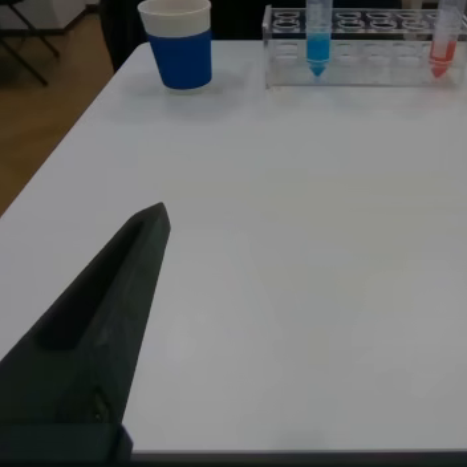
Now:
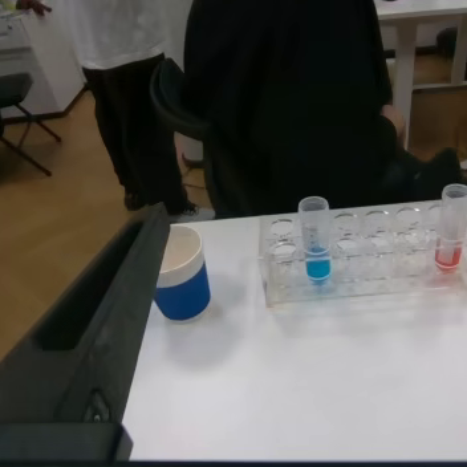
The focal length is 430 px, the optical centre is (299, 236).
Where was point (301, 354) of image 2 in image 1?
[297, 116]
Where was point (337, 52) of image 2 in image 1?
out of view
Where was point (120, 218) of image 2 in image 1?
hidden
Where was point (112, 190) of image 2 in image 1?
hidden
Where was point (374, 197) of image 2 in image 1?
hidden
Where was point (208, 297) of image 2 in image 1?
[210, 75]
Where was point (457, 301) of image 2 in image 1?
[447, 95]
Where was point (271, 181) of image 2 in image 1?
hidden
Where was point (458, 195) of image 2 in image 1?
out of view
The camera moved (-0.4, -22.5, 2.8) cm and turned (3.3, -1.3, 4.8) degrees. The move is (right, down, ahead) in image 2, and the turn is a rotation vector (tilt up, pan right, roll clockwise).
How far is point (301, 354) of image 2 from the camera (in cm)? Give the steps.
In image 1: (297, 116)
Lens distortion: small
Corrected for the turn = (297, 116) rotated by (-3.3, 1.3, -4.8) degrees = (298, 142)
Shift in y = 142 - 354 = -212 px
Pixels from centre = 142 - 236 = -94 px
Depth = (focal length × move down - pixels from centre × move ahead) / shift = (430 × (-22.5) - (-94) × 2.8) / (-212) = (-9675 - (-263.2)) / (-212) = -9411.8 / (-212) = 44.4 cm
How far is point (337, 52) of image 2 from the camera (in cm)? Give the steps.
In image 1: out of view, so can't triangulate
Depth ≈ 67.4 cm
